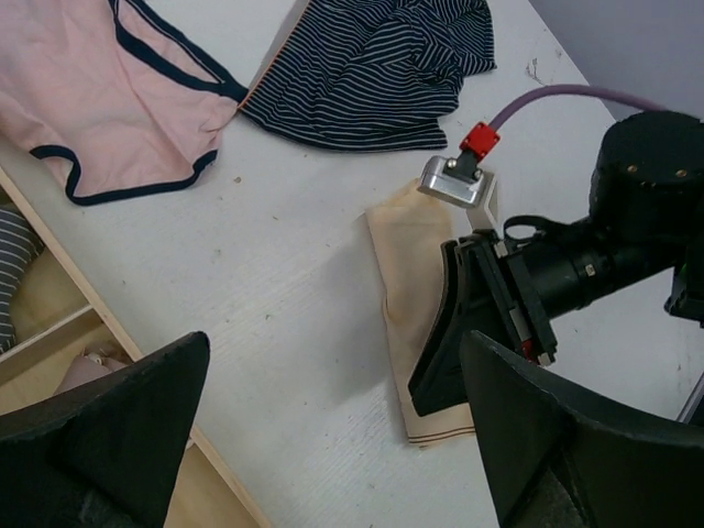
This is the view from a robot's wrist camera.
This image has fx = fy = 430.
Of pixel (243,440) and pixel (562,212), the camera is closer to pixel (243,440).
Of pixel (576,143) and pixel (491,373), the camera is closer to pixel (491,373).
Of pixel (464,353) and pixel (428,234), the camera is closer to pixel (464,353).
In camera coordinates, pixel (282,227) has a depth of 384 millimetres.
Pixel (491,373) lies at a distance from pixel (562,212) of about 471 millimetres.
